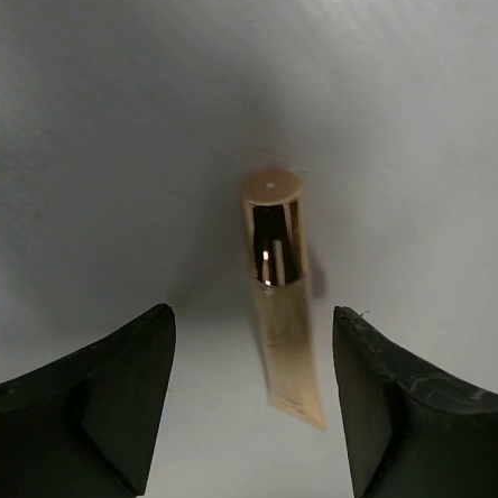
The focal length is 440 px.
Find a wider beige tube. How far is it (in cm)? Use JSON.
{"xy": [279, 268], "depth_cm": 12.5}
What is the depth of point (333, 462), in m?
0.267
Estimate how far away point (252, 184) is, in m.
0.119
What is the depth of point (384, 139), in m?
0.121
